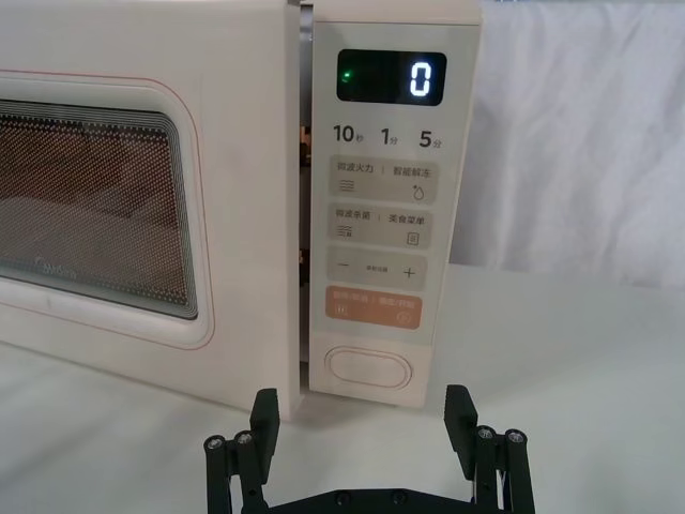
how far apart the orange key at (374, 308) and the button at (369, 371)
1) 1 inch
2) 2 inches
2)
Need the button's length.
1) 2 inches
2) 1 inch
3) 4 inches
1)
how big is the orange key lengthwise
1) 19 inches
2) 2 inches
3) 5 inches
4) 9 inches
2)
